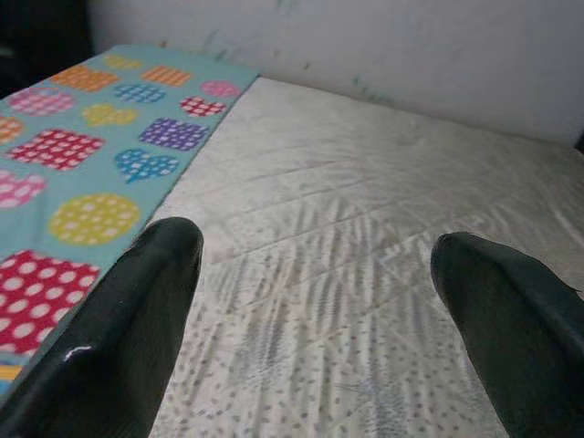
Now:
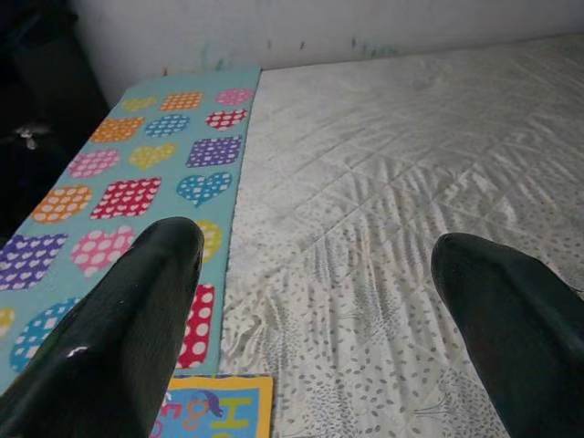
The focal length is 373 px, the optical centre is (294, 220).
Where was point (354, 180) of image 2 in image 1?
[301, 208]
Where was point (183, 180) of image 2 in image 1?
[127, 151]
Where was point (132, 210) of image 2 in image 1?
[56, 162]
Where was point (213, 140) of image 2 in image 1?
[179, 123]
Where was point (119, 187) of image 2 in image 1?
[55, 135]
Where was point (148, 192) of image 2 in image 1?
[83, 150]
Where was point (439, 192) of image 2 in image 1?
[379, 248]
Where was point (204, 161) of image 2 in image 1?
[159, 139]
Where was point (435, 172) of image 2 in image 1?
[384, 226]
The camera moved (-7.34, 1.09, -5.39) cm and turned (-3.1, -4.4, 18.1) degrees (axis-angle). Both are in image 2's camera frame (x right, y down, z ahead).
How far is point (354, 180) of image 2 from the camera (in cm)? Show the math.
Match in image 1: (301, 208)
Lens distortion: small
With the camera's turn undone = (301, 208) rotated by (3.1, 4.4, -18.1) degrees = (322, 182)
Parallax in x = 322 - 354 = -32 px
Pixels from centre = 322 - 294 = 28 px
Depth = (focal length * move right - pixels from centre * move ahead) / parallax = (373 * (-7.34) - 28 * (-5.39)) / (-32) = (-2737.82 - (-150.92)) / (-32) = -2586.9 / (-32) = 80.8 cm
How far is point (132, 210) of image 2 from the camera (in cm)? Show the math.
Match in image 1: (56, 162)
Lens distortion: small
With the camera's turn undone = (56, 162) rotated by (3.1, 4.4, -18.1) degrees = (84, 214)
Parallax in x = 84 - 132 = -48 px
Pixels from centre = 84 - 294 = -210 px
Depth = (focal length * move right - pixels from centre * move ahead) / parallax = (373 * (-7.34) - (-210) * (-5.39)) / (-48) = (-2737.82 - 1131.9) / (-48) = -3869.72 / (-48) = 80.6 cm
